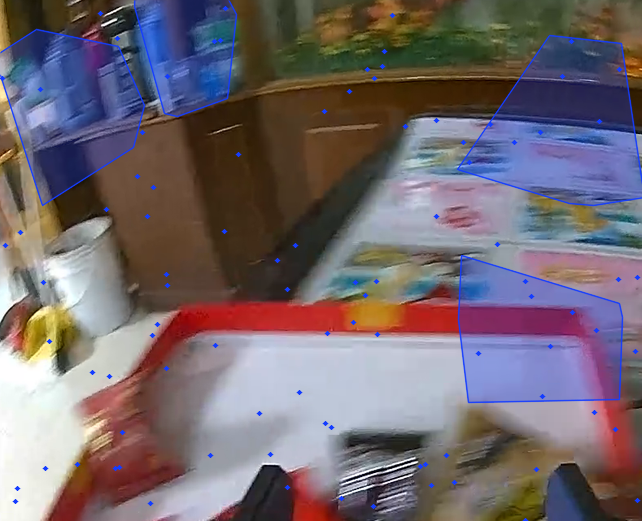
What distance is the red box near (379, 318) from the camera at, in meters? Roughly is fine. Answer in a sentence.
The red box near (379, 318) appears at a camera distance of 0.3 m.
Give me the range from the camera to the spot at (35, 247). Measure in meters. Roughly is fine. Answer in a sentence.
Along the camera's viewing axis, the spot at (35, 247) is 1.8 m out.
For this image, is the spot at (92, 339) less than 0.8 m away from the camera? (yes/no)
No
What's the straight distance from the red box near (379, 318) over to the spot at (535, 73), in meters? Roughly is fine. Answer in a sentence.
The distance from the red box near (379, 318) to the spot at (535, 73) is 1.2 m.
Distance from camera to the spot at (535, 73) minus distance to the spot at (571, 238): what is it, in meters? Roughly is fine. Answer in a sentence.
The spot at (535, 73) is farther from the camera than the spot at (571, 238) by 0.8 m.
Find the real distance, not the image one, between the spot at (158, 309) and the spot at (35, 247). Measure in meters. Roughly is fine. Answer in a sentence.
The spot at (35, 247) lies at a distance from the spot at (158, 309) of about 0.6 m.
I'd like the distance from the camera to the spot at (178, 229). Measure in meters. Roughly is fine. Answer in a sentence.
From where the picture was taken, the spot at (178, 229) is about 1.7 m away.
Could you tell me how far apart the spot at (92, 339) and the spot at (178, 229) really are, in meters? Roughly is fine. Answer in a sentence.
The real-world distance between the spot at (92, 339) and the spot at (178, 229) is approximately 0.6 m.
